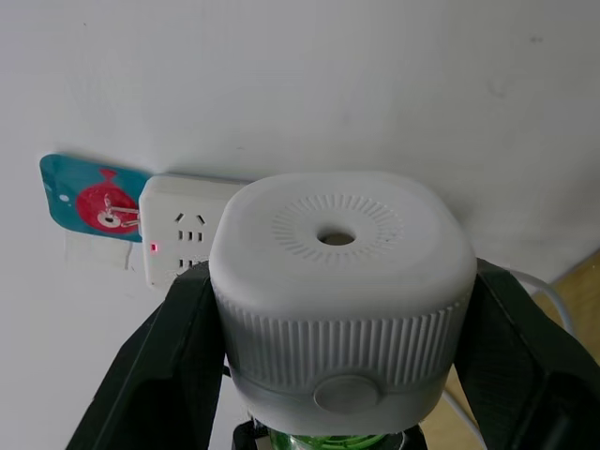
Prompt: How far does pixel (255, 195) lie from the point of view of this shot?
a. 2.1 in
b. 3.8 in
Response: b. 3.8 in

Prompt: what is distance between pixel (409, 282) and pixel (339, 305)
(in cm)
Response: 1.4 cm

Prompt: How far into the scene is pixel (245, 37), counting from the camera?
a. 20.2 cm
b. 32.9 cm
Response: a. 20.2 cm

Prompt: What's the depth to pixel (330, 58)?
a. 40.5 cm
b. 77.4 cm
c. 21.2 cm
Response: c. 21.2 cm

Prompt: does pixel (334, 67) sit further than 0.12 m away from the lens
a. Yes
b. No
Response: a. Yes

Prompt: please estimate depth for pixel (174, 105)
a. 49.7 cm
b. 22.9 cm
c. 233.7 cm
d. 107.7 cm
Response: b. 22.9 cm

